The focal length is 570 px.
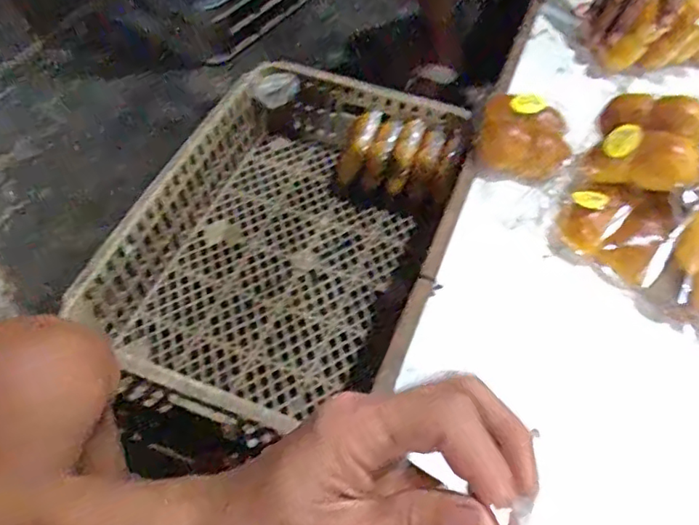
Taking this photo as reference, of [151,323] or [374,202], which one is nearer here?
[151,323]

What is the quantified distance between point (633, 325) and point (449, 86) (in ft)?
2.38

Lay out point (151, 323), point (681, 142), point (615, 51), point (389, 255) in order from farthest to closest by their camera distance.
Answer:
point (389, 255) → point (151, 323) → point (615, 51) → point (681, 142)

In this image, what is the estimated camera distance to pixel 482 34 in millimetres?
1172

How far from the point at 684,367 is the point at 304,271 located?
1.757 feet

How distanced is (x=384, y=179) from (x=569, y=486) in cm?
58.4

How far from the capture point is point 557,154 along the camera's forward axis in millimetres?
630

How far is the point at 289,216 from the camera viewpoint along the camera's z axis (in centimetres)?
94.4

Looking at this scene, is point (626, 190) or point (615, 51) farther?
point (615, 51)

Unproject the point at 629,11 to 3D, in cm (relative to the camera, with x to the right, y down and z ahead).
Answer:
(34.5, -30.8, 69.5)

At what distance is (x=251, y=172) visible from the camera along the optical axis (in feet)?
3.20

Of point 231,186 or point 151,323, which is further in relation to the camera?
point 231,186

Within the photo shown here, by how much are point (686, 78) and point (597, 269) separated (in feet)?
1.25

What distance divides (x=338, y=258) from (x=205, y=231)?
0.22m

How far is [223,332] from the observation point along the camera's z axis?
2.713 feet

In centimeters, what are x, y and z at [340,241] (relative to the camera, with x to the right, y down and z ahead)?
(-1.5, -3.5, 92.1)

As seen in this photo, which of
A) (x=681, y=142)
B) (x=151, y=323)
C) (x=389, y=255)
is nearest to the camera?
(x=681, y=142)

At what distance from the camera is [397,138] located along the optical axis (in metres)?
0.90

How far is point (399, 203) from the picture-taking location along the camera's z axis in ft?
3.09

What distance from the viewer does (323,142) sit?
1.04 m

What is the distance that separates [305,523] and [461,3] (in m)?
1.14

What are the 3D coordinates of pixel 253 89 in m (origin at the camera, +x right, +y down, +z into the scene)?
(-0.161, -0.288, 0.943)

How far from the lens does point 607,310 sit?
544mm
